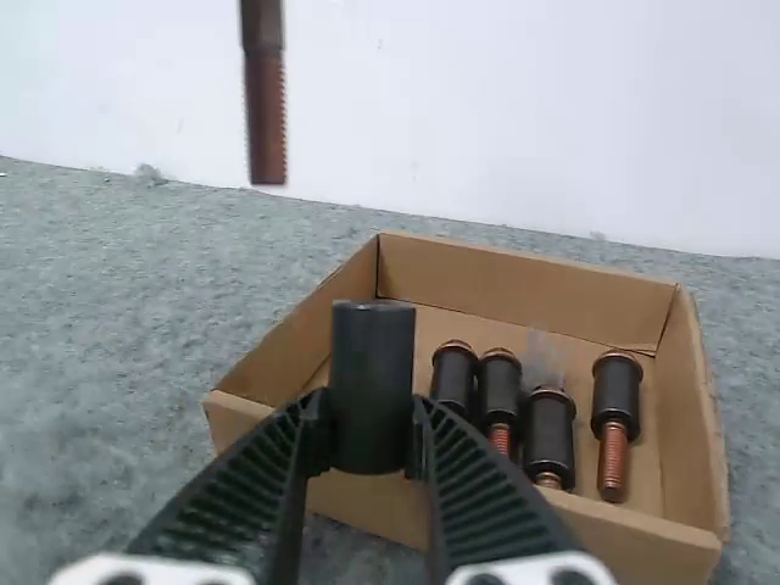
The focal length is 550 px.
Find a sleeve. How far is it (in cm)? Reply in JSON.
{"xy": [372, 388], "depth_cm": 11.6}
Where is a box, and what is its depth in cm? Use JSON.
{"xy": [524, 284], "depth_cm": 28.0}
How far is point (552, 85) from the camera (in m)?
0.380
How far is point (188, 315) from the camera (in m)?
0.303
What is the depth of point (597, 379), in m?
0.235
